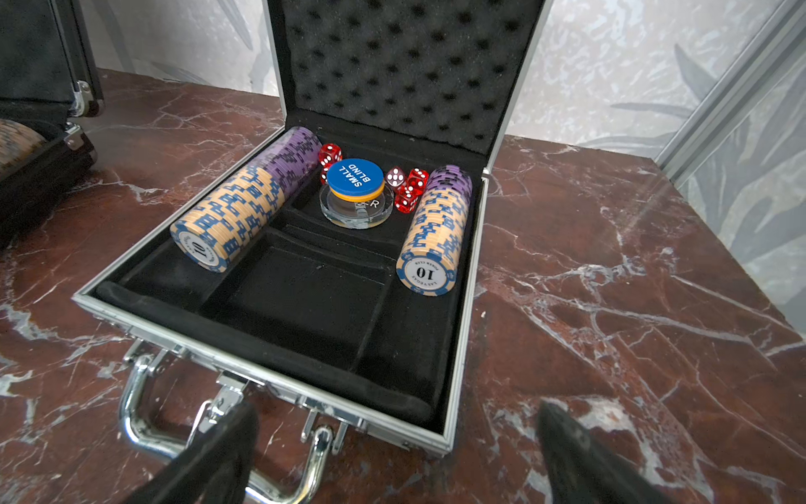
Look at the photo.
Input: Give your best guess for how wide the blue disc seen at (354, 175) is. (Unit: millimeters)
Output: 49 mm
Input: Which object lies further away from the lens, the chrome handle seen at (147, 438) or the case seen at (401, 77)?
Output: the case
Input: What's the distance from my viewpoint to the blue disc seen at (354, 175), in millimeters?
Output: 245 mm
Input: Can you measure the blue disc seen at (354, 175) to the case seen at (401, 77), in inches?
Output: 3.4 in
